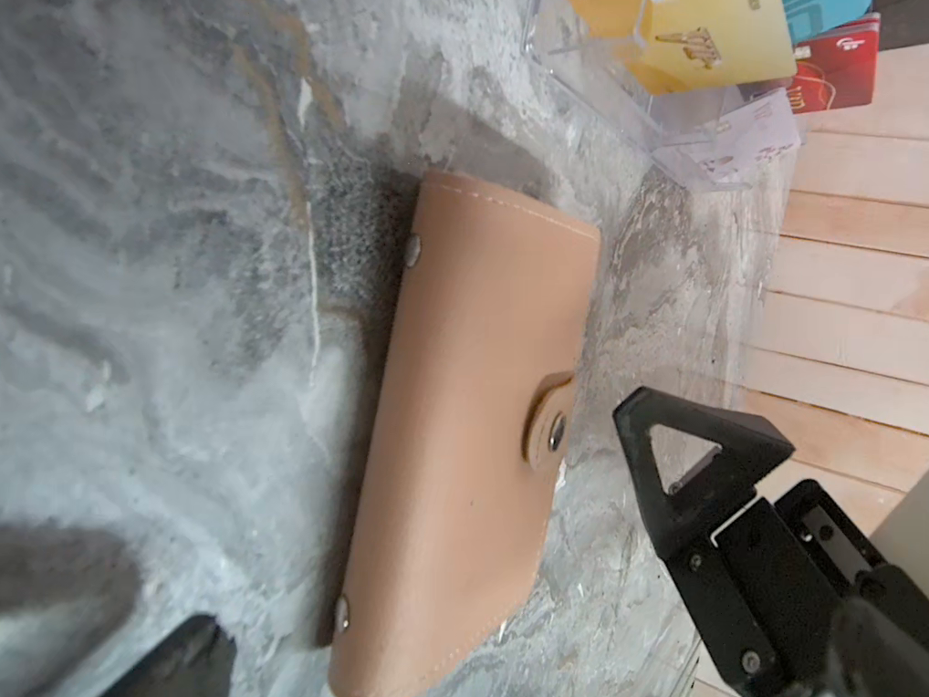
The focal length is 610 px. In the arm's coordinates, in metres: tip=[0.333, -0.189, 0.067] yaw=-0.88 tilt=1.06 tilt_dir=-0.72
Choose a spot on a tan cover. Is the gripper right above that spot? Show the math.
Tan cover: at (497, 282)
Going straight down, the gripper lands at: (273, 523)
Error right in the picture ≈ 0.043 m
Error up in the picture ≈ 0.037 m
Picture right, in the arm's axes = (cos(yaw), sin(yaw)) = (cos(-0.88), sin(-0.88)) = (0.637, -0.771)
Picture up, in the arm's axes = (-sin(yaw), cos(yaw)) = (0.771, 0.637)
Move = error right * picture right + error up * picture up = 0.043 * (0.637, -0.771) + 0.037 * (0.771, 0.637) = (0.056, -0.010) m
New position = tip + move = (0.333, -0.189) + (0.056, -0.010) = (0.389, -0.199) m
Distance to move = sqrt(0.056^2 + (-0.010)^2) = 0.057 m
Lined up (within 0.02 m)? 0.057 >= 0.02, so no
